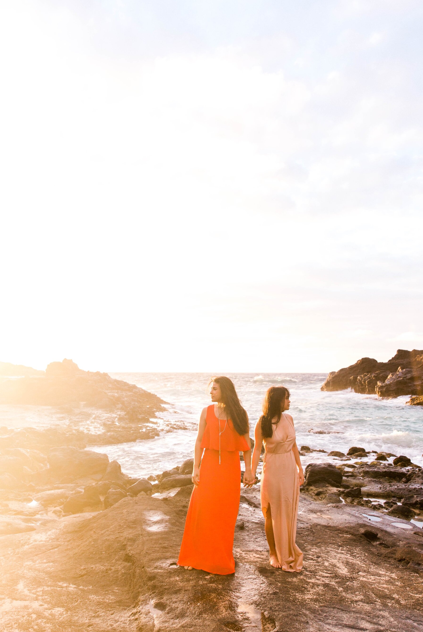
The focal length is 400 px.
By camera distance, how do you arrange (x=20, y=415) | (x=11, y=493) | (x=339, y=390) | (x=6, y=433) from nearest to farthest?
1. (x=11, y=493)
2. (x=6, y=433)
3. (x=20, y=415)
4. (x=339, y=390)

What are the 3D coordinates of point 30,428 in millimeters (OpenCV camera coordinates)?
(-7269, 4580, 15867)

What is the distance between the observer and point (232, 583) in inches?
153

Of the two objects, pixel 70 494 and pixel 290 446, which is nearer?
pixel 290 446

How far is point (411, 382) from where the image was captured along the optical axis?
43.0 metres

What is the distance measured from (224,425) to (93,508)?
17.8 feet

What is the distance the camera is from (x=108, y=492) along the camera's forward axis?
853 cm

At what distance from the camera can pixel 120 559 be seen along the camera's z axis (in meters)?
4.53

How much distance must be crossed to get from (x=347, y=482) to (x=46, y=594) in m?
9.05

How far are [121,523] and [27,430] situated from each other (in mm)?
11240

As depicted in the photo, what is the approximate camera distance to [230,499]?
433 centimetres

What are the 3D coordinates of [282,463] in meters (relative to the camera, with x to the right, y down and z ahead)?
(0.86, 1.80, 4.68)

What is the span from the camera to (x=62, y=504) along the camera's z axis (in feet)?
28.2

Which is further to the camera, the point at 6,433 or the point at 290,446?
the point at 6,433

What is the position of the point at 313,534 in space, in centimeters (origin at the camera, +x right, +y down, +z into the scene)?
(157, 337, 589)

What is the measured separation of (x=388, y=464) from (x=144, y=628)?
1274cm

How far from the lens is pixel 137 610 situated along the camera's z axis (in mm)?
3457

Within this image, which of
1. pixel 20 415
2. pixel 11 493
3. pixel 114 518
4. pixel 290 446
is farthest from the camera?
pixel 20 415

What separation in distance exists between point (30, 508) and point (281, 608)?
21.4ft

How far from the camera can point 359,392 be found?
52.3 m

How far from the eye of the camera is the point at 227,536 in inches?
167

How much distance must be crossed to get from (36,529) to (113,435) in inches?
454

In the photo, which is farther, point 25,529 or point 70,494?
point 70,494
